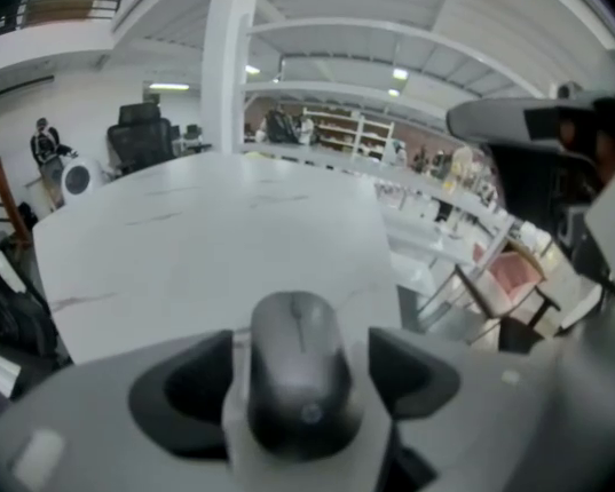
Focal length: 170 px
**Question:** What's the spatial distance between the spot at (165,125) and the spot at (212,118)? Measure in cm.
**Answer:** 47.6 cm

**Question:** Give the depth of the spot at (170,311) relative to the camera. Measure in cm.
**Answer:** 11.2 cm

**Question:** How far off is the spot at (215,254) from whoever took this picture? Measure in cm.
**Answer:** 17.2 cm

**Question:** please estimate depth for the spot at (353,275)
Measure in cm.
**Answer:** 18.2 cm

